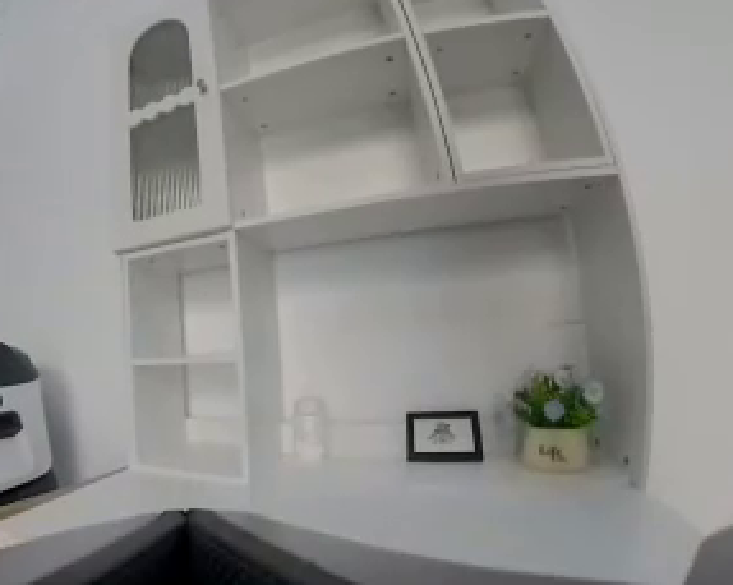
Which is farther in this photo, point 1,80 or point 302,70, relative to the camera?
point 1,80

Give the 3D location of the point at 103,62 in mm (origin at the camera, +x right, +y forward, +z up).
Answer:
(-874, 1098, 905)

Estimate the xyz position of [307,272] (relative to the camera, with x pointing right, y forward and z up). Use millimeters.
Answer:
(-139, 954, 51)

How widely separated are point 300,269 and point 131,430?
1.822 ft

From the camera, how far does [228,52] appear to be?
33.39 inches

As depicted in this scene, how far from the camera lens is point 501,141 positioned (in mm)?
941

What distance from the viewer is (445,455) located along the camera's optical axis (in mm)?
791

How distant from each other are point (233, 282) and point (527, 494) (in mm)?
637

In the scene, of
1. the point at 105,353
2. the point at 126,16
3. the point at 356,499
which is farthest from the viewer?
the point at 126,16

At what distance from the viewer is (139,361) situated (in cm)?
70.5

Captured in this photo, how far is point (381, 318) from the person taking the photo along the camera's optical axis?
92.5cm

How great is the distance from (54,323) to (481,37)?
145.5 cm

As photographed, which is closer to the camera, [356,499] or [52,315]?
[356,499]

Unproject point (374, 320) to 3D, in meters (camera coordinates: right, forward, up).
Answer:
(0.018, 0.927, -0.064)

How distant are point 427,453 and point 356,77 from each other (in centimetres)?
79.4

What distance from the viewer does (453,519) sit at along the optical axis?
57.3 cm

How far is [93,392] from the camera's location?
38.43 inches

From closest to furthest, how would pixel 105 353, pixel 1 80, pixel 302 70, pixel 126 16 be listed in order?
pixel 302 70 → pixel 105 353 → pixel 126 16 → pixel 1 80

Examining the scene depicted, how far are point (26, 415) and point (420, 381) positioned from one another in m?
1.05

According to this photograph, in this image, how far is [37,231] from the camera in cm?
106.6

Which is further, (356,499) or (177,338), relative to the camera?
(177,338)

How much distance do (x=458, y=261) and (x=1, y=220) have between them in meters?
1.70

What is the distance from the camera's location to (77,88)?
1.10 meters
